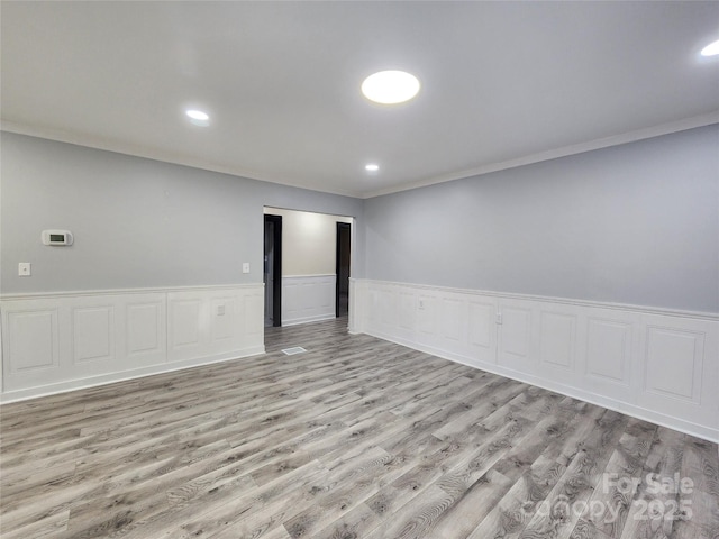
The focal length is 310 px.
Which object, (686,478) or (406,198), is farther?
(406,198)

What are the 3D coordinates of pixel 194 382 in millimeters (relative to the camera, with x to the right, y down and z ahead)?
(-1808, 1240, 3402)

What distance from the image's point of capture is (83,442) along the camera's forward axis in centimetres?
230

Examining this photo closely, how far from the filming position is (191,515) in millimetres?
1659

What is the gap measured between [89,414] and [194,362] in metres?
1.23

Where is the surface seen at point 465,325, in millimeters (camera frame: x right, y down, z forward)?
(1424, 746, 4156)

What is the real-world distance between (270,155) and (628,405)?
14.4 feet

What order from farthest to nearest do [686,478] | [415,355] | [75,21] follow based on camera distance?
1. [415,355]
2. [686,478]
3. [75,21]

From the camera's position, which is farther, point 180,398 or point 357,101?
point 180,398

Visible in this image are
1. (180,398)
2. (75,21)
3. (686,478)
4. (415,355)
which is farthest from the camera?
(415,355)

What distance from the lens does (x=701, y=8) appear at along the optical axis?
1.42 metres

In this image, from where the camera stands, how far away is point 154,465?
2057 mm

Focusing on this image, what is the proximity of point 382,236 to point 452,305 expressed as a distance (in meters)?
1.73

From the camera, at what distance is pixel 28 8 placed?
1.47 m

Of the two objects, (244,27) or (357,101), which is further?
(357,101)

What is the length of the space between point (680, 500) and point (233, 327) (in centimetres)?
437

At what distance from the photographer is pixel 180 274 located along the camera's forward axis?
3797 mm

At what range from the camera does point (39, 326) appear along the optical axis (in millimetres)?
3008

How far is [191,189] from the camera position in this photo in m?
3.84

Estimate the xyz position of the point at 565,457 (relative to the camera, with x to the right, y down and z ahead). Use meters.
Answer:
(1.46, 1.33, 2.19)

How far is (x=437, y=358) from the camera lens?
14.2 feet

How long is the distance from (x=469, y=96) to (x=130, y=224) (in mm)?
3627

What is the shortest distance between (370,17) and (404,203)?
11.5 ft
